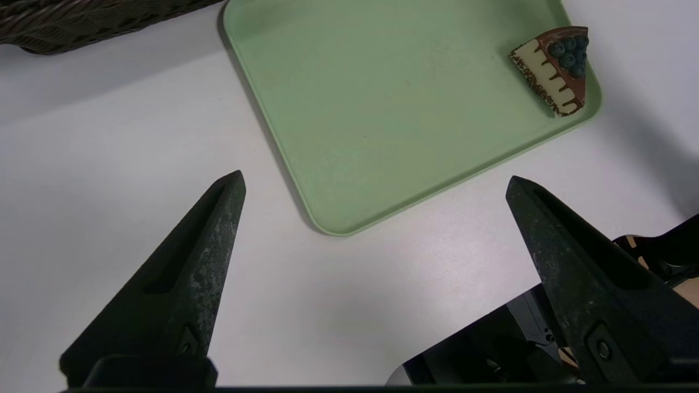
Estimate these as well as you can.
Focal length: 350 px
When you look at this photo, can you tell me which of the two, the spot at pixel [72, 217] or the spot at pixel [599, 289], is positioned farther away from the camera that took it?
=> spot at pixel [72, 217]
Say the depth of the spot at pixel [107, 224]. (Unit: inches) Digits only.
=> 12.7
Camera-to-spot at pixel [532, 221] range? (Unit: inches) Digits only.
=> 4.2
